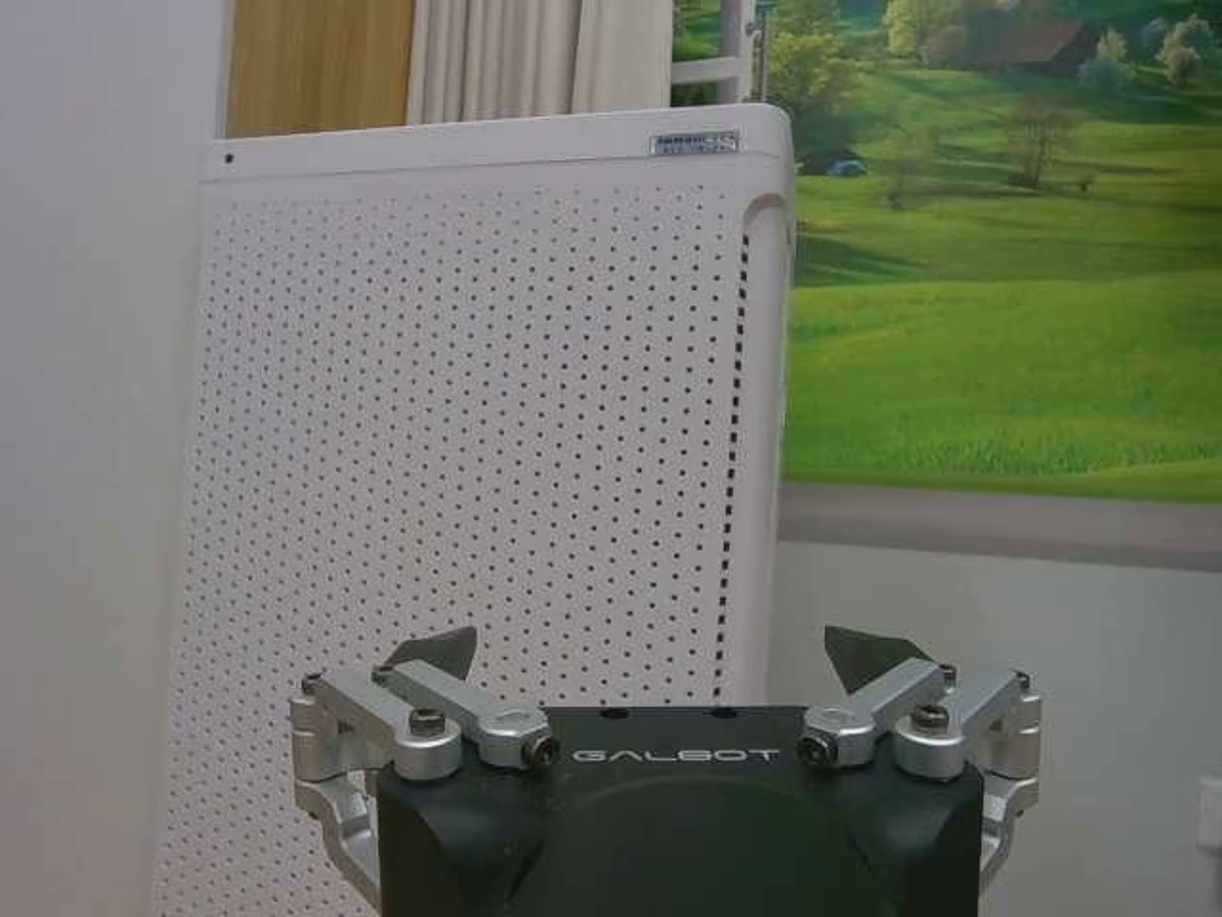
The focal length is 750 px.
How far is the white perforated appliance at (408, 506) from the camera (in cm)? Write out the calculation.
Physical span ≈ 53.9 cm
Edges: (188, 491), (775, 531)
Apparent span = √((775 - 188)² + (531 - 491)²) = 588 px
Depth = focal length · physical span / apparent span = 750 · 53.9 / 588 = 68.8 cm
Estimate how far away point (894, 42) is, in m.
1.06
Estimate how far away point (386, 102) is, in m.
1.03
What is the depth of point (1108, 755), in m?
0.96
